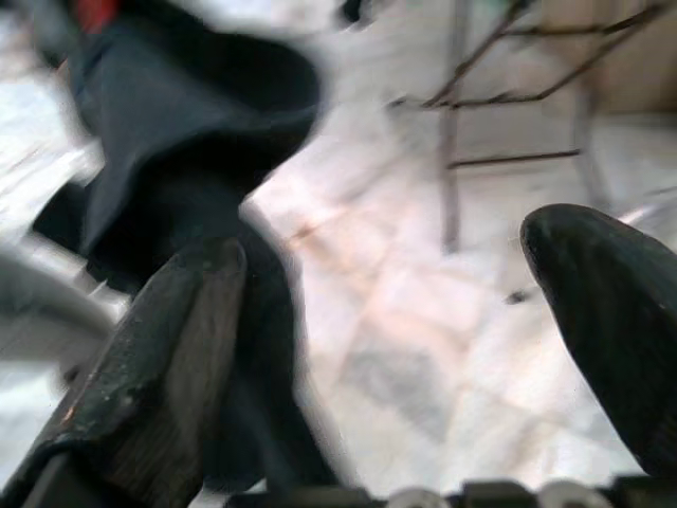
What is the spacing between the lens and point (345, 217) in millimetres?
1147

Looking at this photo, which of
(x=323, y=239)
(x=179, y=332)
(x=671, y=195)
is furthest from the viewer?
(x=323, y=239)

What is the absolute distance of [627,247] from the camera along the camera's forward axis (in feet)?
0.24

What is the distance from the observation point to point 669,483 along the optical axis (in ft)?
0.20

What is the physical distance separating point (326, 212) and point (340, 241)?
0.10m

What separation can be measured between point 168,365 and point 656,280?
0.241 feet

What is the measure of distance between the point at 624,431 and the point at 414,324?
916 millimetres

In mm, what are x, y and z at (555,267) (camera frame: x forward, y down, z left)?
(89, 4, -46)

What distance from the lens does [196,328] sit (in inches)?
2.59

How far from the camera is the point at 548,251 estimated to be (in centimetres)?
9.1

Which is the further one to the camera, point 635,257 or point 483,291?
point 483,291

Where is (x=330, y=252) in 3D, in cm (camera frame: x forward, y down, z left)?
(107.6, 1.1, 1.7)

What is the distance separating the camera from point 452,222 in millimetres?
1078

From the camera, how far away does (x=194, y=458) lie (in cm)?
6.7

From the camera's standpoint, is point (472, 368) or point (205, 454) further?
point (472, 368)

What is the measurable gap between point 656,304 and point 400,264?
39.67 inches

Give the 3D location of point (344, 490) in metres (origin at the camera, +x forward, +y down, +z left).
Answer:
(0.061, 0.035, -0.001)

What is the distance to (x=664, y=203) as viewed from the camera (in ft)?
2.76

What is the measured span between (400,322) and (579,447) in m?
0.43

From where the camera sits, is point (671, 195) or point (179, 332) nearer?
point (179, 332)

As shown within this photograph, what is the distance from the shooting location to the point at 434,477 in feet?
2.62

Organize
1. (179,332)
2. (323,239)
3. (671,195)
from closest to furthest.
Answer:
(179,332), (671,195), (323,239)

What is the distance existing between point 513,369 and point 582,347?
93.8 centimetres
